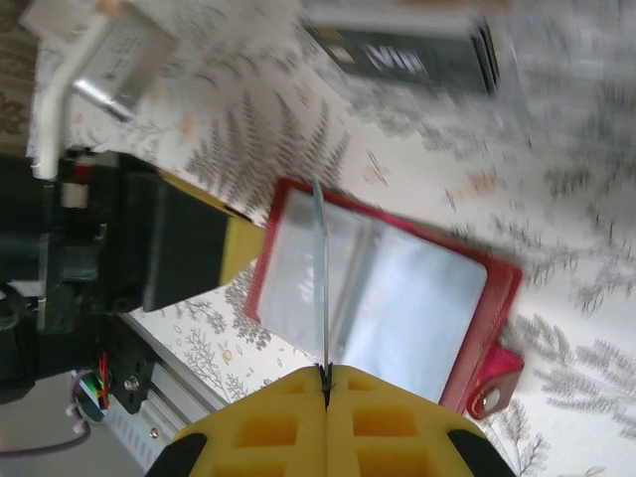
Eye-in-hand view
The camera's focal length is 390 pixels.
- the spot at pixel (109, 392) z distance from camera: 0.393 metres
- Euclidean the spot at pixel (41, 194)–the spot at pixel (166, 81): 0.229 metres
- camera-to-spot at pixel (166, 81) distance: 0.340 metres
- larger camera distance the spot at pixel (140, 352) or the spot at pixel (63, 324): The spot at pixel (140, 352)
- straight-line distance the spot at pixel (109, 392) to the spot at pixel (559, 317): 0.409 metres
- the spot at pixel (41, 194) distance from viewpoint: 0.148 metres
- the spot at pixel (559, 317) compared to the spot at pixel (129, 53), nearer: The spot at pixel (129, 53)
